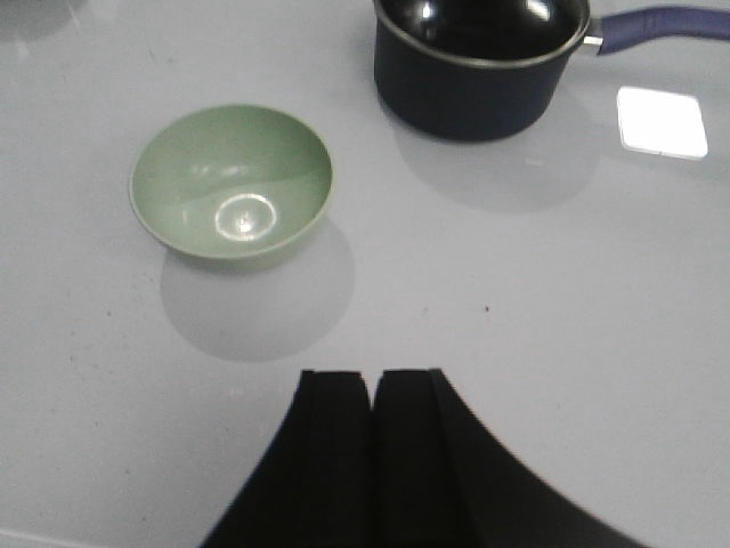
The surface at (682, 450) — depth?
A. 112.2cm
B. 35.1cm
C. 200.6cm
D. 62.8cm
B
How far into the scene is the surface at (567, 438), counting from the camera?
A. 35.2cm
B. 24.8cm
A
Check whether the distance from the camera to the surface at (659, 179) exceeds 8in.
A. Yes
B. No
A
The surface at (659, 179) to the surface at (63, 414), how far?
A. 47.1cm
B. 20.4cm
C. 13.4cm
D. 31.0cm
A
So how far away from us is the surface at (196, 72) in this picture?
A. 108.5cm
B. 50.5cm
B
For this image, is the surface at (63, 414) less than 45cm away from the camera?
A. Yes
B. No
A
